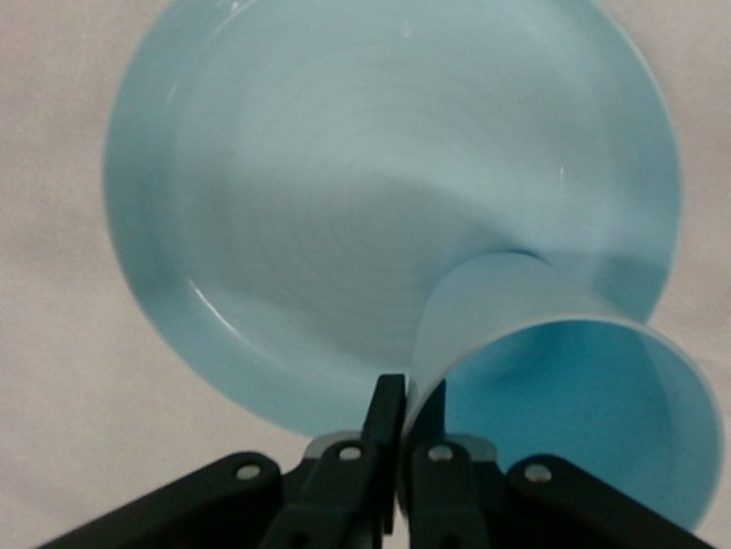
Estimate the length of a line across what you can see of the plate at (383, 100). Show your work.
True span: about 19.1 cm
Edges: (117, 251), (643, 61)
Span in pixels = sqrt((643 - 117)^2 + (251 - 61)^2) = 559 px
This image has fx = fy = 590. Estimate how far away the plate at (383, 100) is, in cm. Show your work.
Distance from the camera = focal length * true span / span in pixels = 590 * 19.1 / 559 = 20.2 cm
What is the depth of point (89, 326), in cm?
22.7
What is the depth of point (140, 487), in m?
0.260
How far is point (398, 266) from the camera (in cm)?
21.0
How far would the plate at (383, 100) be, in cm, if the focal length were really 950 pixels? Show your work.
Distance from the camera = focal length * true span / span in pixels = 950 * 19.1 / 559 = 32.5 cm
